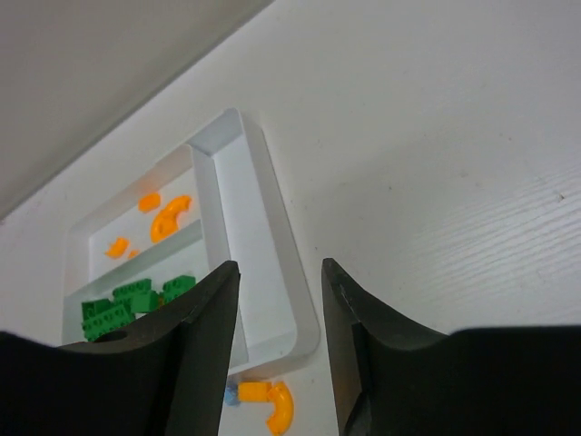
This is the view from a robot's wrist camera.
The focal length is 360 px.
Suppose a half-photo thumbnail must exclude the curved orange lego near column 164, row 224. Which half, left or right, should it show?
right

Would the test x < width / 2 evaluate to true for the curved orange lego near column 164, row 224?
yes

